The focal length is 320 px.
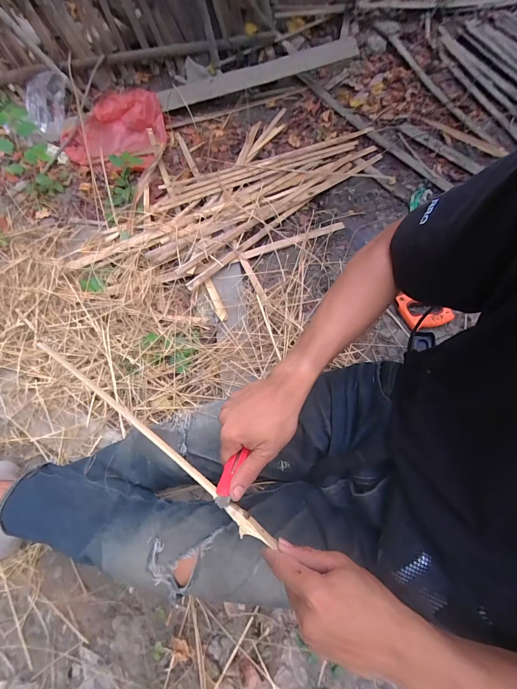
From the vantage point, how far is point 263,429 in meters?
0.366

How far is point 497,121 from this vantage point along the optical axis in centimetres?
106.1

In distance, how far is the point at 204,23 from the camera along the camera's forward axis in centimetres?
112.6

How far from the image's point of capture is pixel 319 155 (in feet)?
3.590

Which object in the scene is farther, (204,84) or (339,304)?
(204,84)

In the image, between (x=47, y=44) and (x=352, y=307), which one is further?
(x=47, y=44)

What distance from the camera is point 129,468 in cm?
60.2

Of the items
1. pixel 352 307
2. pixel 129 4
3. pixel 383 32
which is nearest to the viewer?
pixel 352 307

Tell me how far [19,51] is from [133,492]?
1.541 m

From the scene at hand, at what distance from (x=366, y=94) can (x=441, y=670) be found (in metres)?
1.571

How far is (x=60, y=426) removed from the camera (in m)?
0.789

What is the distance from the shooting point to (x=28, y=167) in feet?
3.910

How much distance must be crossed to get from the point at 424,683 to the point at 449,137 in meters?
1.375

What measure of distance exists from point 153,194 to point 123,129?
0.295 meters

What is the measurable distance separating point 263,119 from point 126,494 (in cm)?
132.4

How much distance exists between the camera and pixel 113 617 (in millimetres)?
657

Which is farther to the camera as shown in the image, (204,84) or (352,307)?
(204,84)

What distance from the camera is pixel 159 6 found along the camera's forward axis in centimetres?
107.2

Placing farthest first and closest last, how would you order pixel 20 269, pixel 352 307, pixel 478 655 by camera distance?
1. pixel 20 269
2. pixel 352 307
3. pixel 478 655

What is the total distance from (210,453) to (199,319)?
44.8cm

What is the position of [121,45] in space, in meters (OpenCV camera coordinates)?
(-0.515, -1.127, 1.188)

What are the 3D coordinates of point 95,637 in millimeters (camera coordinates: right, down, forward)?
(-331, 594, 640)

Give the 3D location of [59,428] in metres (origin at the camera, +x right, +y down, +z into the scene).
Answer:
(-0.498, 0.209, 0.789)
